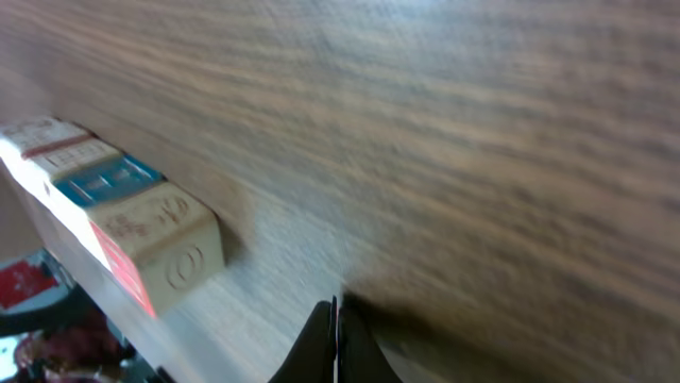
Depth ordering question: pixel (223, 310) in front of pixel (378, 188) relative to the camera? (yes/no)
no

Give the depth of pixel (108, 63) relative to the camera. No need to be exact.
The distance between the lens and pixel (108, 63) is 12cm.

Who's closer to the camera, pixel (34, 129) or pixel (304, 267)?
Of pixel (34, 129) and pixel (304, 267), the one in front from the camera's view is pixel (304, 267).

